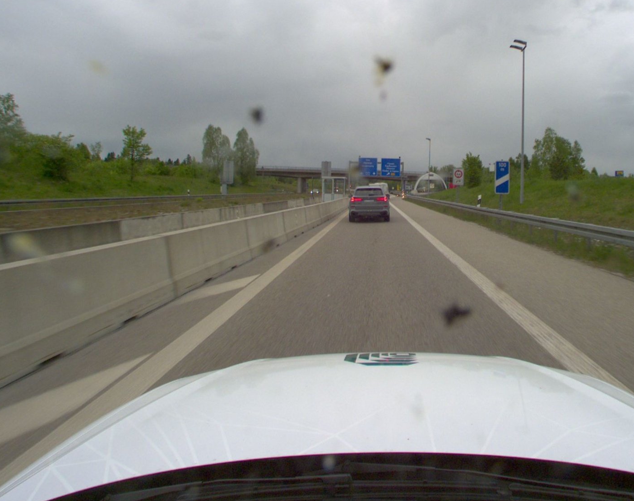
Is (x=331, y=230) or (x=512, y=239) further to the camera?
(x=331, y=230)

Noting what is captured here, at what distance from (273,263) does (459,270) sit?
3.88 meters

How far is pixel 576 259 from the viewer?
354 inches

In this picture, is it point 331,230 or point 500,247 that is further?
point 331,230

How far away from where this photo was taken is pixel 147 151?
55.9 m

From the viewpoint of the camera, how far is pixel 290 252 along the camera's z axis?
36.4ft

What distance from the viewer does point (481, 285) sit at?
679 cm

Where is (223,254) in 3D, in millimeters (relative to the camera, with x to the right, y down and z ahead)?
(-1700, 40, 8692)

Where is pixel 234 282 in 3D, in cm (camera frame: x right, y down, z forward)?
(-131, 49, 772)

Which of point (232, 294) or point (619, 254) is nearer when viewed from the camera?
point (232, 294)

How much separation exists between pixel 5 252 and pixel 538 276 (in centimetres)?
912

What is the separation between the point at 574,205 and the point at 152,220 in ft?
62.5

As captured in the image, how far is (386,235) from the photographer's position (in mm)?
14561

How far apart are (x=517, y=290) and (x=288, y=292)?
11.3 ft

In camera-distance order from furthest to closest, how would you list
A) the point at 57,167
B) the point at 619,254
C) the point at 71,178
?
1. the point at 71,178
2. the point at 57,167
3. the point at 619,254

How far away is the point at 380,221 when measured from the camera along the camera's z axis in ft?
68.3

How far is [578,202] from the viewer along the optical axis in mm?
19902

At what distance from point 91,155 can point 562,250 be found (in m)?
82.3

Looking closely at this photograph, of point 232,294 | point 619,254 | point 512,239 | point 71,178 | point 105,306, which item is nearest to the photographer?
point 105,306

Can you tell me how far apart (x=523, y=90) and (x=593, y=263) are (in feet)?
69.0

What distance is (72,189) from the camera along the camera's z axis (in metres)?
39.9

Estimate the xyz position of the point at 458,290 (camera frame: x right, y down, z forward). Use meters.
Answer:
(2.18, 0.60, 6.57)

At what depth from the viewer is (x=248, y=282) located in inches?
299
